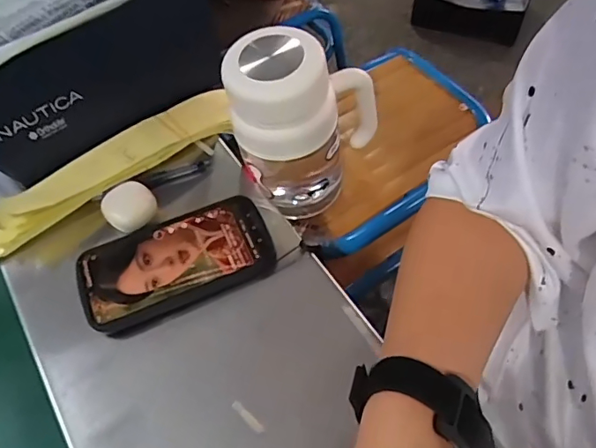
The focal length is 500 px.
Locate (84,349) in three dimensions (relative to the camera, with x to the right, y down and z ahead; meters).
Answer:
(-0.176, 0.103, 0.414)

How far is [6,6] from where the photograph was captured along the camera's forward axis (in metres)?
0.514

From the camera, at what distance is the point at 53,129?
46.9 cm

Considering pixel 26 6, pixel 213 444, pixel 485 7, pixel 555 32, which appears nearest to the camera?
pixel 555 32

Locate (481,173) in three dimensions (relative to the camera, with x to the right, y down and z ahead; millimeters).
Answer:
(117, -32, 320)

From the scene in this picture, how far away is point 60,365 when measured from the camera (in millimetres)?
405

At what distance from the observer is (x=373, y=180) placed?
1.832 ft

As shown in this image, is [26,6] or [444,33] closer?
[26,6]

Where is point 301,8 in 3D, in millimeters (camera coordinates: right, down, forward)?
(6, -404, 944)

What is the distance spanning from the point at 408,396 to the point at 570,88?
171 mm

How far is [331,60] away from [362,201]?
0.616m

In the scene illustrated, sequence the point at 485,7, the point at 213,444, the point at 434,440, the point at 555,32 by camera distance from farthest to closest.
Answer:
the point at 485,7 > the point at 213,444 > the point at 555,32 > the point at 434,440

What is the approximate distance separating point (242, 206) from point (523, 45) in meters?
1.309

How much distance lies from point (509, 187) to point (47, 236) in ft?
1.327

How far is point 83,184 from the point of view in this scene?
47.3cm

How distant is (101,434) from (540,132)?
1.186ft

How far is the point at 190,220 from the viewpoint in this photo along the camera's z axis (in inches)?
18.18

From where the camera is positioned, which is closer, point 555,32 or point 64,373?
point 555,32

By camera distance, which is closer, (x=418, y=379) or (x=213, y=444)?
(x=418, y=379)

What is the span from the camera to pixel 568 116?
246 mm

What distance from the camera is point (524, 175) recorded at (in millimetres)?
281

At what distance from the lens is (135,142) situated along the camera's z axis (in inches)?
19.76

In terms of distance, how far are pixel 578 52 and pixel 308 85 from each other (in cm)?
21.3
